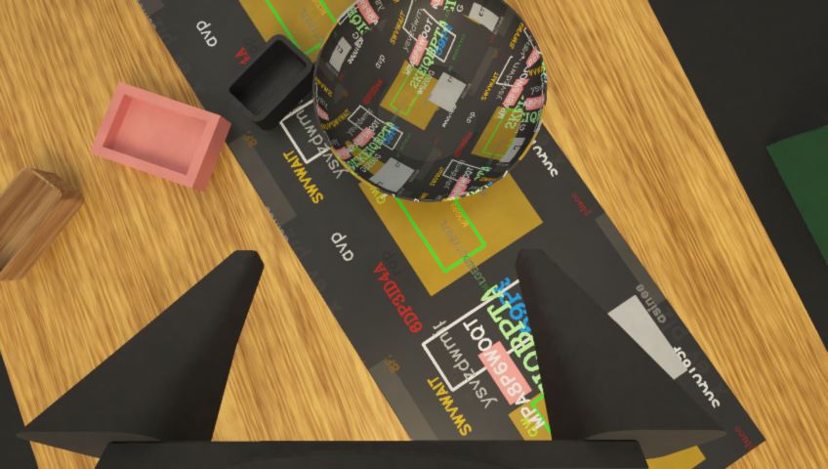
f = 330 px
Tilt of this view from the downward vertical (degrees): 4
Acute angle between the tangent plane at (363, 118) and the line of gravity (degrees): 55
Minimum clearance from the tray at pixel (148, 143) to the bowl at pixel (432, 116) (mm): 93
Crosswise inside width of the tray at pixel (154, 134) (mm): 48
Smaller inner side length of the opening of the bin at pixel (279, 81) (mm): 35
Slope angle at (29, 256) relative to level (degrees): 90
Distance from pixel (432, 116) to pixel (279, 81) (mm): 138
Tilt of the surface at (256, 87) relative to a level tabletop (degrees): 1
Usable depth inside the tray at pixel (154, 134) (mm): 8
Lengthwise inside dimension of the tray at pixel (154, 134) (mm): 76
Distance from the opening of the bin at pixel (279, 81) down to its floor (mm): 15
